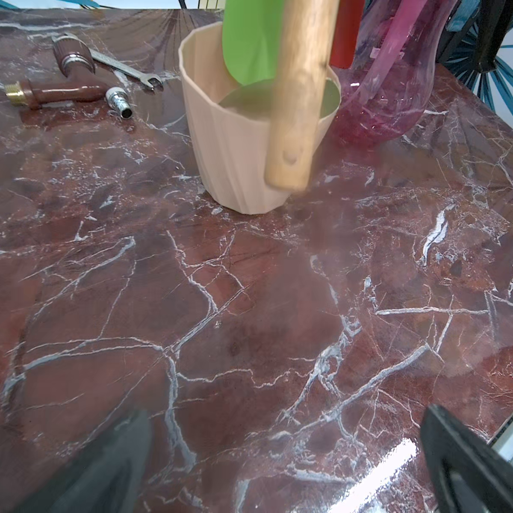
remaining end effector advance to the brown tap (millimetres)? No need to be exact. 312mm.
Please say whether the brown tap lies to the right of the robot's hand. no
